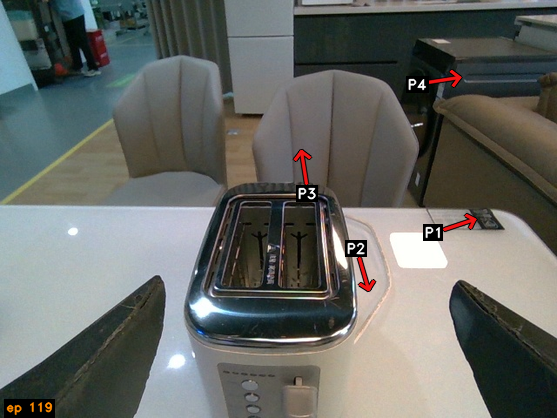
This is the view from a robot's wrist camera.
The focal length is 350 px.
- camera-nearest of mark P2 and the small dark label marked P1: Mark P2
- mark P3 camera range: 111.2 cm
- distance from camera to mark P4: 167.0 cm
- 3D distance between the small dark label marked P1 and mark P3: 55.8 cm
